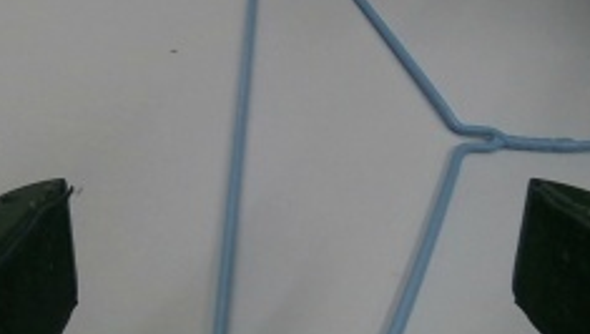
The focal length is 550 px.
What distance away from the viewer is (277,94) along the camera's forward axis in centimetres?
25.6

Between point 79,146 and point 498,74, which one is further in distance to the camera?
point 498,74

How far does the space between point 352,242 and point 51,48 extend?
0.561 feet

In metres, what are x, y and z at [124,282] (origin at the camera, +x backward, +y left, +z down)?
(-0.188, 0.061, 0.041)

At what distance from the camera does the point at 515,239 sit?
22.4 centimetres

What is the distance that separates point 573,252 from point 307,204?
14.2 cm

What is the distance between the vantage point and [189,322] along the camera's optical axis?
0.600 feet

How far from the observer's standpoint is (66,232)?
0.279 feet

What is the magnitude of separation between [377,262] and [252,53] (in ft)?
0.404

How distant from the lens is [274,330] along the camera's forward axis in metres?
0.186

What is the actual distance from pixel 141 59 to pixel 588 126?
21.4cm

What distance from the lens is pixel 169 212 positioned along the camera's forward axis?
0.686 ft

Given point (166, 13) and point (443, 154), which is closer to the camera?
point (443, 154)

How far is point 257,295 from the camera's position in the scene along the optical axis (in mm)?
193

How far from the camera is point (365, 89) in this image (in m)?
0.266

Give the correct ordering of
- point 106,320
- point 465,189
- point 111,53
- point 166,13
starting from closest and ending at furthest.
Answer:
point 106,320 < point 465,189 < point 111,53 < point 166,13

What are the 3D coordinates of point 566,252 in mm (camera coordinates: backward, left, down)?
(-86, -40, 13)

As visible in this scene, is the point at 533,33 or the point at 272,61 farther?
the point at 533,33

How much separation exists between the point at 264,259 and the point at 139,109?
92mm

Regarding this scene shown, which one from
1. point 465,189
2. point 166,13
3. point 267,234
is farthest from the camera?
point 166,13

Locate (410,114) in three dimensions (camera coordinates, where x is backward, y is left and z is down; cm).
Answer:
(-26.0, -5.3, -2.4)

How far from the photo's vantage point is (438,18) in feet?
1.008

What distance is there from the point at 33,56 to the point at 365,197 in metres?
0.169
